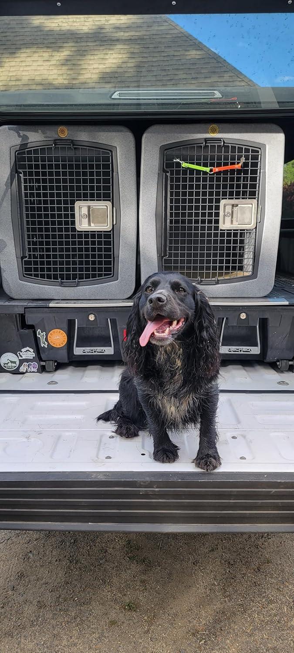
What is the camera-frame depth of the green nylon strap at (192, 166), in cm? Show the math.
Edges: (173, 161), (210, 171)
Physical size across the view ≈ 22.5 cm
Apparent size = √((210 − 173)² + (171 − 161)²) = 38 px
Focal length ≈ 430 px
Distance = focal length × physical size / apparent size = 430 × 22.5 / 38 = 254.6 cm
